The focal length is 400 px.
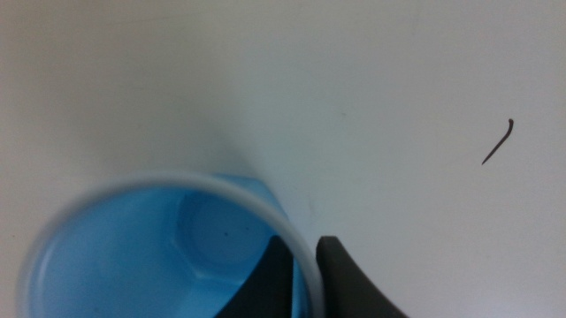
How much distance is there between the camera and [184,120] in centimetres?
15.6

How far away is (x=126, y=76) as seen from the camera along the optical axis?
155 millimetres

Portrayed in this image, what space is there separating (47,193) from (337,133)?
0.392ft

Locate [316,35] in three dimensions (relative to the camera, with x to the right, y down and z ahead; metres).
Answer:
(0.014, -0.047, 0.148)

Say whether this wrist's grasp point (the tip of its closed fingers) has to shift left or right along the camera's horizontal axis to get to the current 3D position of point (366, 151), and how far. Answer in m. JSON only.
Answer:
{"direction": "right", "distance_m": 0.027}

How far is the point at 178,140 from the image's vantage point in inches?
6.18

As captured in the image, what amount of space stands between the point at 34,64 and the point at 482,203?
0.594ft

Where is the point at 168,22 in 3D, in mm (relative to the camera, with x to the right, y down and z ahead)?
(-41, -52, 151)

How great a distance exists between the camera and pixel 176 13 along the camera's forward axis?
0.150m

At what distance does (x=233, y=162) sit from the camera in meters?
0.157

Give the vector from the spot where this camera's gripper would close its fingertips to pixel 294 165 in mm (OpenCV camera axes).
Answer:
(0, -30, 37)

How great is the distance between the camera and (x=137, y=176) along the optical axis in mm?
159

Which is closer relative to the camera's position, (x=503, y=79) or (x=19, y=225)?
(x=503, y=79)

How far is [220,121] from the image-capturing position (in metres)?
0.155

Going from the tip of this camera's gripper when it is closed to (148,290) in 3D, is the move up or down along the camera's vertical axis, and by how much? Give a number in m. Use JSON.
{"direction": "down", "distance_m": 0.018}

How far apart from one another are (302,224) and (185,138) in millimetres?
57

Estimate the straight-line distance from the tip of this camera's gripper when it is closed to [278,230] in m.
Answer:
0.041

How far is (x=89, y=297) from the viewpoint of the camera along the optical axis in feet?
0.490

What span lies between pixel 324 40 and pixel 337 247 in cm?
8.0

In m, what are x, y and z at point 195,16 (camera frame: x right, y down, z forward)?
(-0.030, -0.054, 0.150)

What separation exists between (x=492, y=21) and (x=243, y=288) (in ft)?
0.421

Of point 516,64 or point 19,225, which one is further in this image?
point 19,225

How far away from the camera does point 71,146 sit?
0.160 meters

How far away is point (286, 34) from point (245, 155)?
4.8 centimetres
